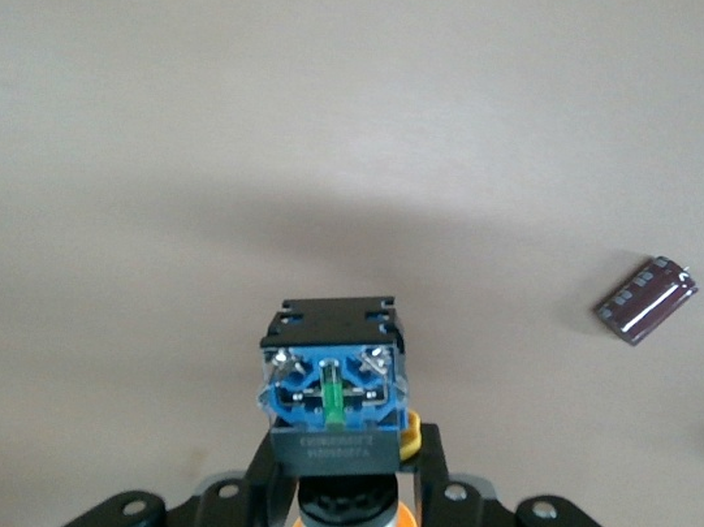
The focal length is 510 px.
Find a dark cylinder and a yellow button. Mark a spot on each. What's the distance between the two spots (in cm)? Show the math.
Dark cylinder: at (643, 298), depth ≈ 29.7 cm
Yellow button: at (335, 444), depth ≈ 12.9 cm
Difference across the image ≈ 16.6 cm
Depth difference = 29.7 − 12.9 = 16.8 cm
Straight-line distance = √(difference across the image² + depth difference²) = √(16.6² + 16.8²) = 23.6 cm
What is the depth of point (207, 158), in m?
0.308
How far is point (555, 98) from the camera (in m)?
0.300
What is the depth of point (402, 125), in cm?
30.3
